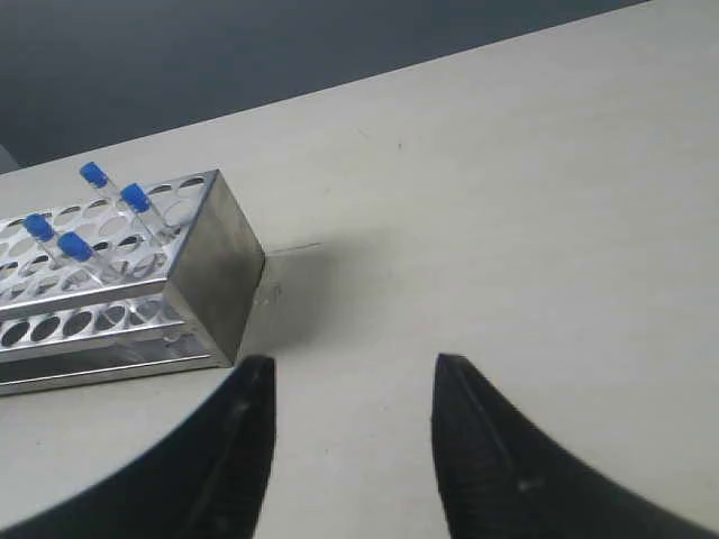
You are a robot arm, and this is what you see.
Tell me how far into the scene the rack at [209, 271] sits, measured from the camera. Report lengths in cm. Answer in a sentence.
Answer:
The distance between the lens and the rack at [209, 271] is 35.5 cm.
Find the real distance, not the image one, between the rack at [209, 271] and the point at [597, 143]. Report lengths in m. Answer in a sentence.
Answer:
A string stretched from the rack at [209, 271] to the point at [597, 143] would measure 0.302 m.
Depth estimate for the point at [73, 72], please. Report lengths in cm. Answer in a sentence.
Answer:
The z-distance from the camera to the point at [73, 72] is 84.0 cm.
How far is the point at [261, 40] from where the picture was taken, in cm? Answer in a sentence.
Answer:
Looking through the camera, the point at [261, 40] is about 80.1 cm away.
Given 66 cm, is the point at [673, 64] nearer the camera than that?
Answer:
yes
